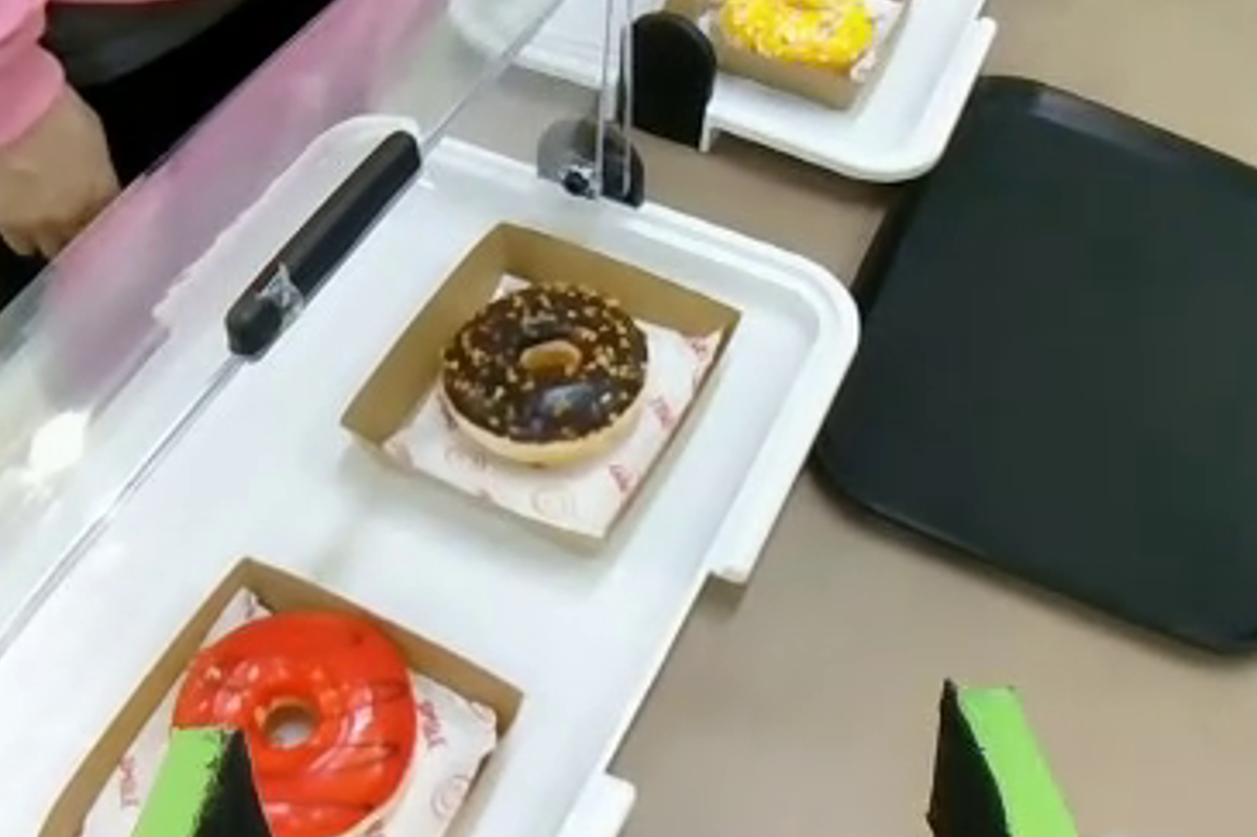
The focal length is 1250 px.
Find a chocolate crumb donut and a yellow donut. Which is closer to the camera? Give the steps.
Chocolate crumb donut: pixel (545, 377), depth: about 54.7 cm
Yellow donut: pixel (790, 15), depth: about 71.8 cm
Comparison: 54.7 < 71.8
Closer: chocolate crumb donut
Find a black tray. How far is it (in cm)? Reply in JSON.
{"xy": [1089, 397], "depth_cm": 57.9}
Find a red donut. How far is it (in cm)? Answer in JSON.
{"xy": [315, 690], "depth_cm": 44.4}
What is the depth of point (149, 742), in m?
0.454
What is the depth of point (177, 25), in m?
0.745
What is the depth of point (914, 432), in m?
0.566
